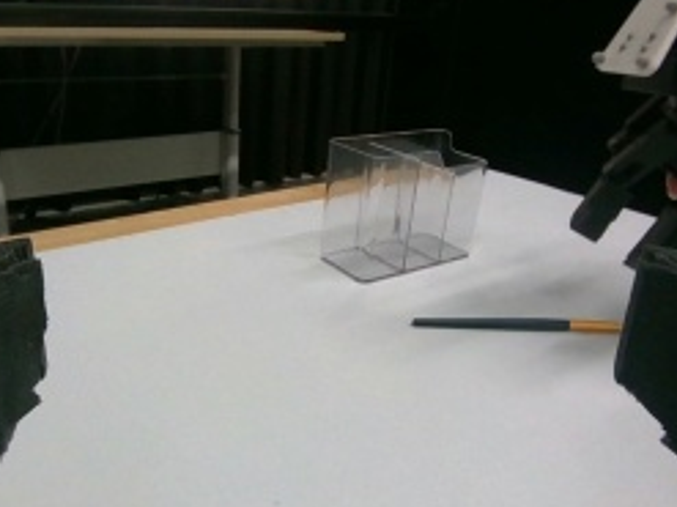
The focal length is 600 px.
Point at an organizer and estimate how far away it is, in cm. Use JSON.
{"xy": [404, 182], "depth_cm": 45.0}
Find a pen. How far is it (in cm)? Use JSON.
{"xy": [428, 322], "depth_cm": 41.0}
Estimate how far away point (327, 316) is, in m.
0.414
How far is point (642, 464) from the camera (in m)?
0.292
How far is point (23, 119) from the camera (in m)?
1.982
